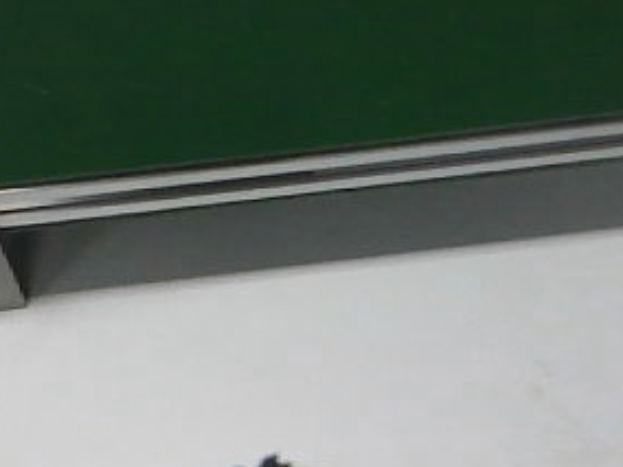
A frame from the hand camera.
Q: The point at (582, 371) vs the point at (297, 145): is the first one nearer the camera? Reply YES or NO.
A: NO.
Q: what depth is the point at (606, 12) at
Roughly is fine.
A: 35 cm.
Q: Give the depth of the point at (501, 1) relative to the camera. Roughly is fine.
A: 35 cm.
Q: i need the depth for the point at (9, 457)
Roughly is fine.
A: 34 cm.
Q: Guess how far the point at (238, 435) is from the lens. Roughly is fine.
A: 35 cm.
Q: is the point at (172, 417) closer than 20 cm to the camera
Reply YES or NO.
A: NO.
